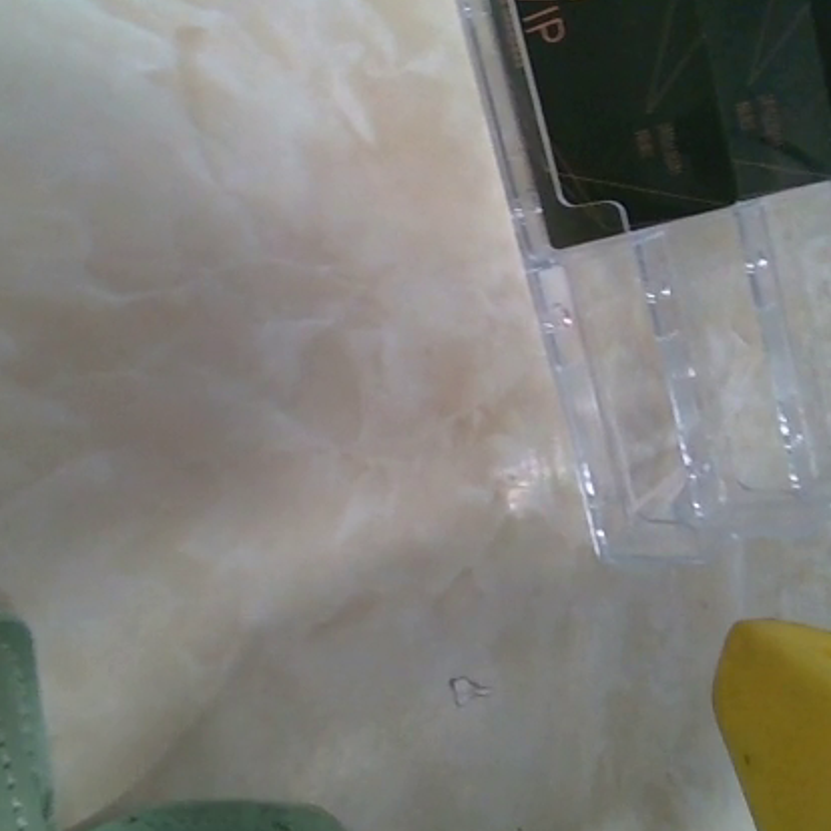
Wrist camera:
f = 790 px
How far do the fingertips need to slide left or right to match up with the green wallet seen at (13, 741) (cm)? 4.7cm to the left
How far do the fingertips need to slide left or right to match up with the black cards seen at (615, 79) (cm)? 8.3cm to the right
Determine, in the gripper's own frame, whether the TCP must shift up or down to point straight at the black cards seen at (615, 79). Up
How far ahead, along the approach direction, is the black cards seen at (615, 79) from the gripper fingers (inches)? Roughly 6.7in
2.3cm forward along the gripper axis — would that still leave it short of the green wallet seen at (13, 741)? No
